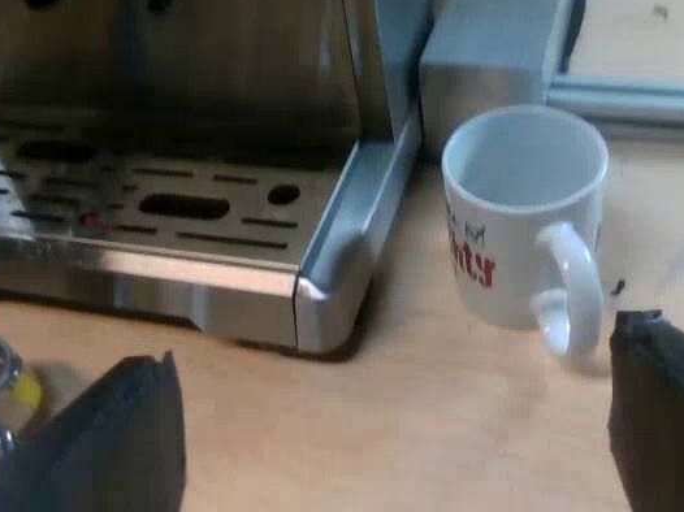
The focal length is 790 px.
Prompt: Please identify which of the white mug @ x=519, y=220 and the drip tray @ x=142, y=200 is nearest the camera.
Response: The white mug

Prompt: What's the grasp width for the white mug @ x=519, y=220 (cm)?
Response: Roughly 7.6cm

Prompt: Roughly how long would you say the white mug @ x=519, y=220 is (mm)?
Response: Roughly 121mm

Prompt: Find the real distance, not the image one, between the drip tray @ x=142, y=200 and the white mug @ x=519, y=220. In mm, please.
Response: Roughly 226mm

